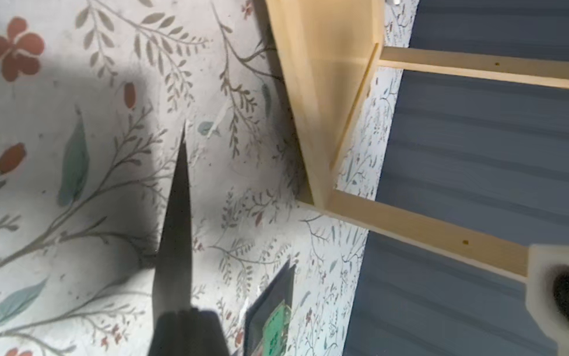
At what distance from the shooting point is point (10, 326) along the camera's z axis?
11.4 cm

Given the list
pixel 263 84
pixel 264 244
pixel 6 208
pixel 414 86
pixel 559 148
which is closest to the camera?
pixel 6 208

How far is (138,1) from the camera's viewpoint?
0.421 ft

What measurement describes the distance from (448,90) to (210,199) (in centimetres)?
63.5

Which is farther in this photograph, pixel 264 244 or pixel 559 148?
pixel 559 148

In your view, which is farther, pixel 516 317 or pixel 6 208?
pixel 516 317

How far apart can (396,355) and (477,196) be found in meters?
0.269

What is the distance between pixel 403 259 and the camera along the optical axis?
0.750 metres

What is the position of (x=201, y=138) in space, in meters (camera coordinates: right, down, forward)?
(-0.042, -0.018, 0.190)

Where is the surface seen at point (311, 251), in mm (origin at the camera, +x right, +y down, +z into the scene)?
(20, 65, 425)

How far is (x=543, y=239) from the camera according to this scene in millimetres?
700

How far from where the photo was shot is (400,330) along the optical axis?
74.5cm

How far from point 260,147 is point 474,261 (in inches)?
6.12

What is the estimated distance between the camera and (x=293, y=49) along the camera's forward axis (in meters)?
0.207

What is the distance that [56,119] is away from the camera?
110 millimetres

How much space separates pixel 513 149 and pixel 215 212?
0.625 m

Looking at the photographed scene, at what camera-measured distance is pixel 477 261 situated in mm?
306

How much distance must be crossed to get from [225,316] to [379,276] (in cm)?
53.0

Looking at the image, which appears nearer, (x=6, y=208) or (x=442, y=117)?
(x=6, y=208)

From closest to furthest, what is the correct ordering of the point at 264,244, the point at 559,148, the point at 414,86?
the point at 264,244 → the point at 559,148 → the point at 414,86

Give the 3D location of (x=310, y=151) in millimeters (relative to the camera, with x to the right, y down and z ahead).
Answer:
(14, -18, 277)

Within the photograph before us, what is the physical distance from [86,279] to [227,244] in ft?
0.362

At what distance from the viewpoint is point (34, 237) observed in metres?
0.114
